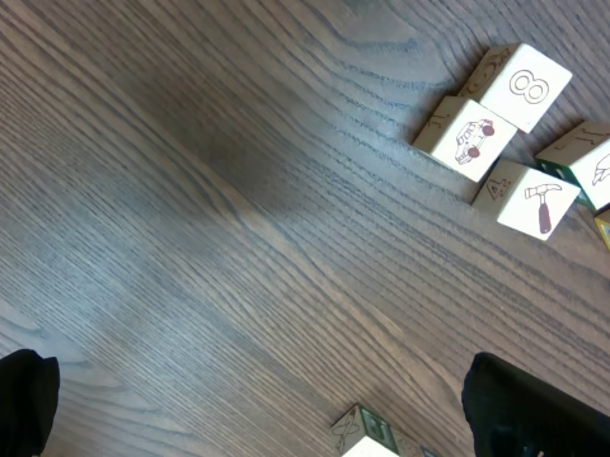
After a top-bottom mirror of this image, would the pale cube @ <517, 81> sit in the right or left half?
Right.

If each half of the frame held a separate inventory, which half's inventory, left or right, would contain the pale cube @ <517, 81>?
Right.

